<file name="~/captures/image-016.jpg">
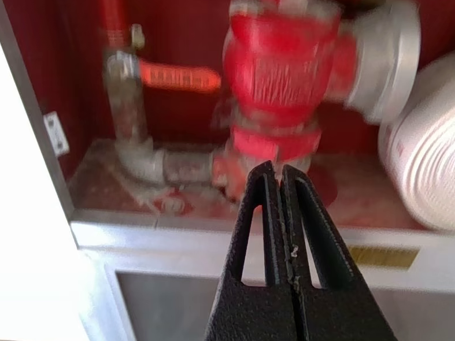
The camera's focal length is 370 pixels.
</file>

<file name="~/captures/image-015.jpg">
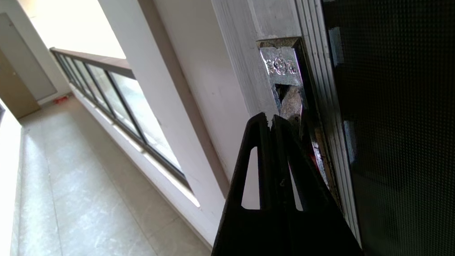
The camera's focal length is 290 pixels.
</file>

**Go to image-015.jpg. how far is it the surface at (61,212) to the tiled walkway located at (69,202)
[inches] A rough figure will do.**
I get 6 inches.

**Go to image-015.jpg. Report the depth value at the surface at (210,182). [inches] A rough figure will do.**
Looks like 42 inches.

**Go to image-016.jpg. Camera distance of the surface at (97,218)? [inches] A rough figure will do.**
It's about 15 inches away.

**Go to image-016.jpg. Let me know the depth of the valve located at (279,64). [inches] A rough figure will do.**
Roughly 12 inches.

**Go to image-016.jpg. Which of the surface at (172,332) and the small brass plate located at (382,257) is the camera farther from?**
The surface at (172,332) is further away.

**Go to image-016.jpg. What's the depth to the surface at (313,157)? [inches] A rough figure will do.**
It's 19 inches away.

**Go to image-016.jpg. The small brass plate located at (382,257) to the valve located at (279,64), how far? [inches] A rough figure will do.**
It comes to 9 inches.

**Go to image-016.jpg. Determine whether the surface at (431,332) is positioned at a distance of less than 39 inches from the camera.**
Yes.

